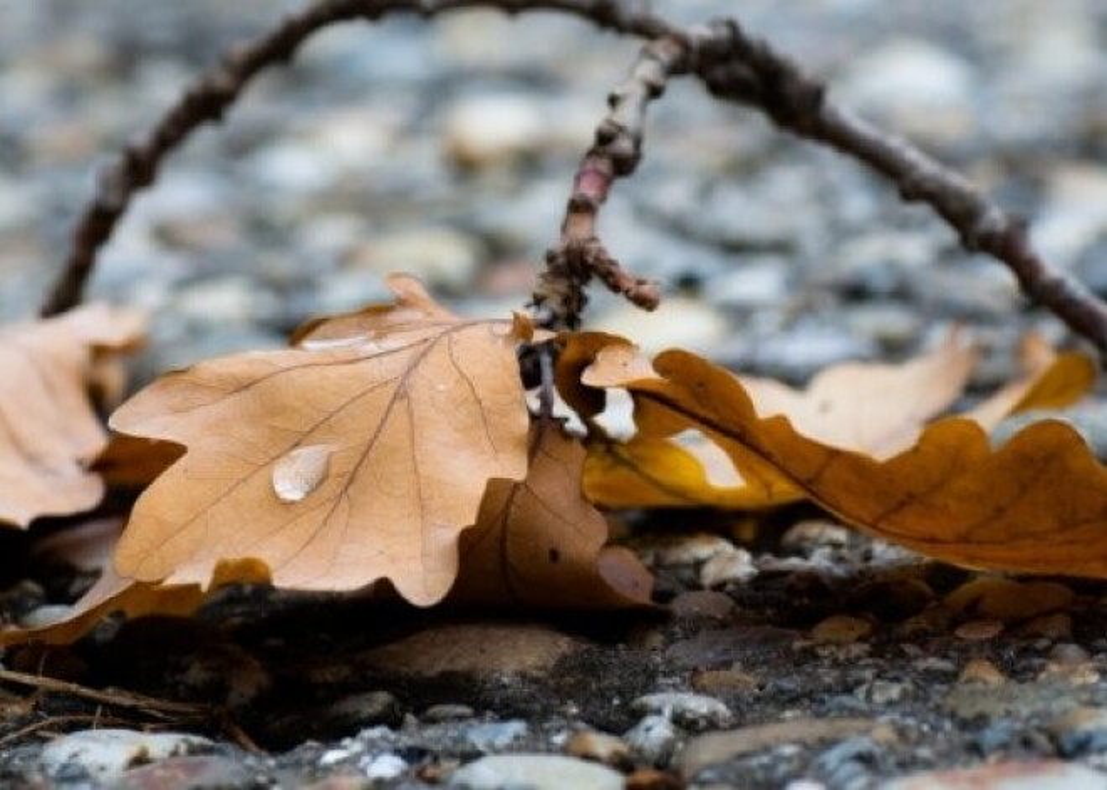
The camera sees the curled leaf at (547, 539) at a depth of 14 inches.
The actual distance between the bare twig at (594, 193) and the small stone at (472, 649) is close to 3 inches.
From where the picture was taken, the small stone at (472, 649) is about 14 inches away.
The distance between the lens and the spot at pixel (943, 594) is 15 inches.
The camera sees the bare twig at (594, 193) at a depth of 15 inches.
